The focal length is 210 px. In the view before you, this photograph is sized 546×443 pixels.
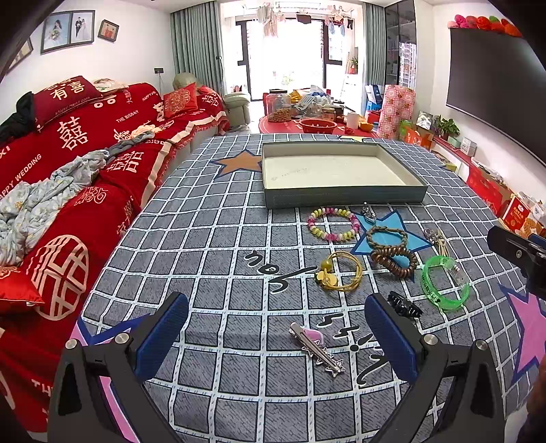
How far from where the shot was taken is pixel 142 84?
1.476 metres

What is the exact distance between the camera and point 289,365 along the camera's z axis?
6.01 inches

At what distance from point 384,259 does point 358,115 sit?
1.175m

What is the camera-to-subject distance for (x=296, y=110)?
1.289 m

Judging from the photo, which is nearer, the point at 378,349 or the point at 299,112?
the point at 378,349

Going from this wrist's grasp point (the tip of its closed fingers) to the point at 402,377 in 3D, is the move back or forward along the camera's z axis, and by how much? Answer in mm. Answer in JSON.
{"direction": "back", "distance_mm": 76}

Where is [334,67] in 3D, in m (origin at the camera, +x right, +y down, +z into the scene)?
(1.332, -3.748, 3.520)

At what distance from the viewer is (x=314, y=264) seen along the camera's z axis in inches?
9.21

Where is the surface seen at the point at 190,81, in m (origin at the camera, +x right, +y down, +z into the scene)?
(-1.101, -1.957, 2.037)

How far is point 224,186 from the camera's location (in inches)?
14.66

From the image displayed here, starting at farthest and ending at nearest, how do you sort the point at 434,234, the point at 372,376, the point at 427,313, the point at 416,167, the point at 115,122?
1. the point at 115,122
2. the point at 416,167
3. the point at 434,234
4. the point at 427,313
5. the point at 372,376

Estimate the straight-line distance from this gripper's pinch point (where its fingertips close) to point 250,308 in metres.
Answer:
0.081

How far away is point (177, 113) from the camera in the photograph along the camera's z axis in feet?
5.811

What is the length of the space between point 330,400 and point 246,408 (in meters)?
0.067

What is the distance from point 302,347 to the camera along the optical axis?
0.161 metres

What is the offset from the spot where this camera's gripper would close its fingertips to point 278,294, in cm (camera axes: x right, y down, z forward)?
(0.4, 2.7, 7.7)

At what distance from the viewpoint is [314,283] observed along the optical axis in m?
0.215

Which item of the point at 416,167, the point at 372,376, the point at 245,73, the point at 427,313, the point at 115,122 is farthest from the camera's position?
the point at 245,73

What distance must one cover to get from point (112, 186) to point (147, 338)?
0.974 meters

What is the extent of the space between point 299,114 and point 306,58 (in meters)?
3.726

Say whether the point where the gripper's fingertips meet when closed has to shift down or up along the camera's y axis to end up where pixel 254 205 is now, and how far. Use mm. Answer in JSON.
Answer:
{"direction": "up", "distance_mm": 78}

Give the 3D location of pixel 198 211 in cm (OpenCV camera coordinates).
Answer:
(-12.3, -3.5, 32.1)

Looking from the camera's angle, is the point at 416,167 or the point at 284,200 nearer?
the point at 284,200

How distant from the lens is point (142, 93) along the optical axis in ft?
4.840

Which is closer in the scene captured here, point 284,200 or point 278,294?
point 278,294

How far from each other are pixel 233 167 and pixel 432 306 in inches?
17.10
